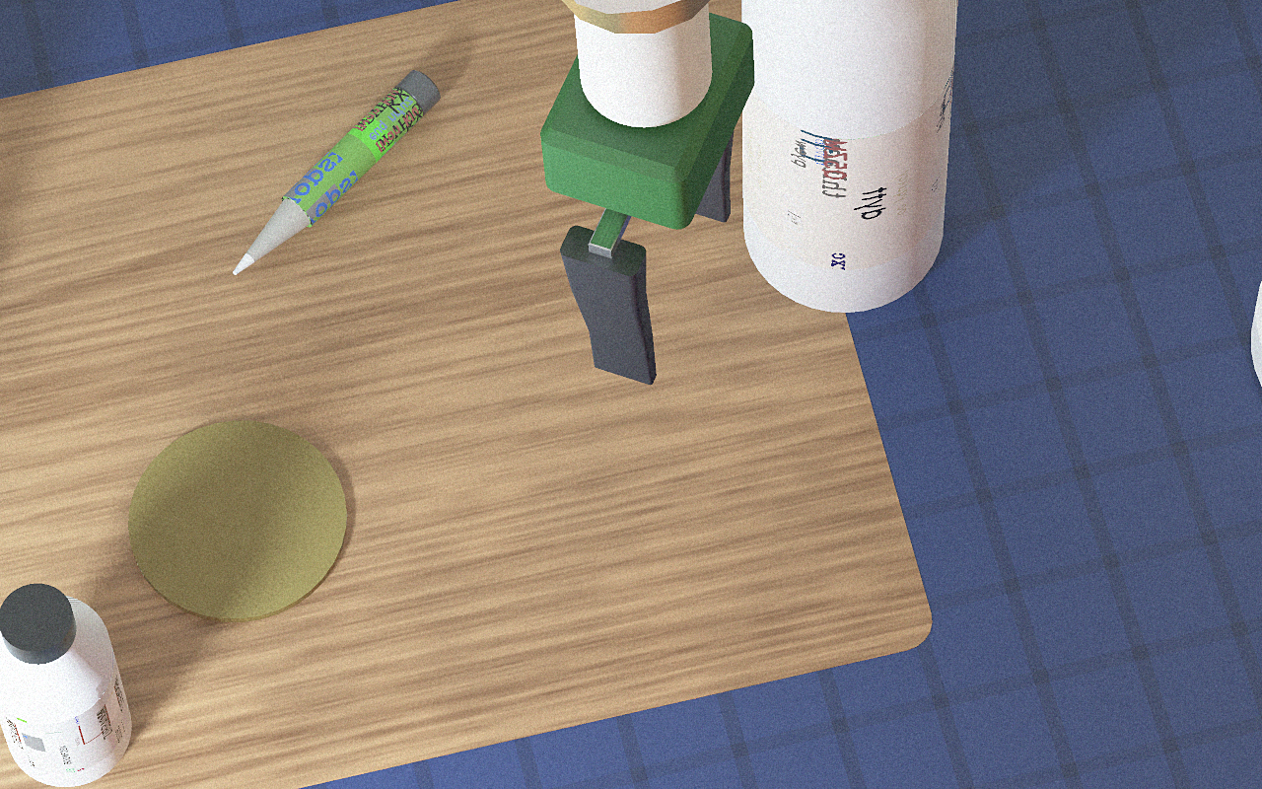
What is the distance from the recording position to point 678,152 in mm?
1840

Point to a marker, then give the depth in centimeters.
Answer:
[346,163], 232.5 centimeters

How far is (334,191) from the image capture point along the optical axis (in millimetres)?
2323

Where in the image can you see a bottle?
[59,688]

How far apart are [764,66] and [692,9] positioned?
14.62 inches

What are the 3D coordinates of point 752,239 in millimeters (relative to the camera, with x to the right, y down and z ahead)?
(53, -68, 2301)

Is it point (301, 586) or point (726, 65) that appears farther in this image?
point (301, 586)

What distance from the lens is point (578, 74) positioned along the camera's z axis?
6.098ft

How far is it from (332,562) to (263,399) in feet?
0.282

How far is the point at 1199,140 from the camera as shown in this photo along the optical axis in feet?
7.680

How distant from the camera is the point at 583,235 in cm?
187.7

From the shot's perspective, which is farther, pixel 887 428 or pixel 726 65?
pixel 887 428

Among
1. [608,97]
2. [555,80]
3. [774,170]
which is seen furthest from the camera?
[555,80]

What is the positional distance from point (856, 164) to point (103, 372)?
35.3 centimetres

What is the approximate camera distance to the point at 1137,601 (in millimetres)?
2243

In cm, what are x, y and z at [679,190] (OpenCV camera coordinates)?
(1.7, -7.1, 184.3)

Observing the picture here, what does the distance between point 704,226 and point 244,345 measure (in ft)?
0.685

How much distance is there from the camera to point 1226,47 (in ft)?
7.748

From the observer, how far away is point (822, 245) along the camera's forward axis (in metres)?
2.253
